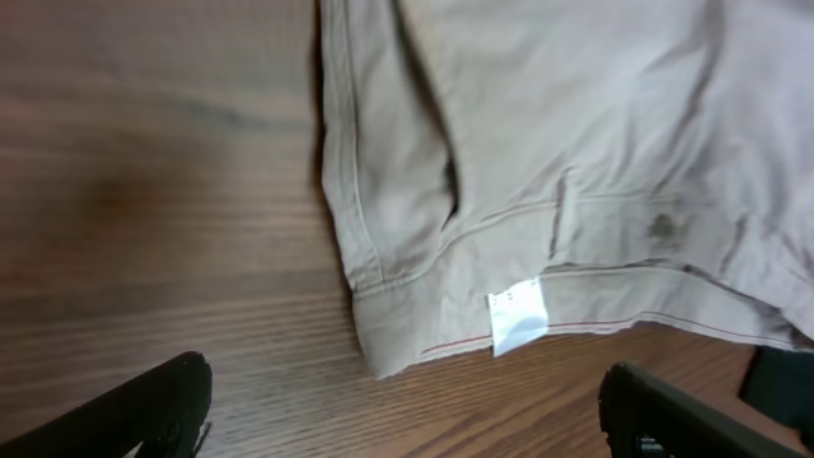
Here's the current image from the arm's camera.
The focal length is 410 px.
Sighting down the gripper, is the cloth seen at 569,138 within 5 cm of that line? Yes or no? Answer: no
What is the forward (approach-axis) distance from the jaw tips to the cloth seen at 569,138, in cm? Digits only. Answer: 16.5
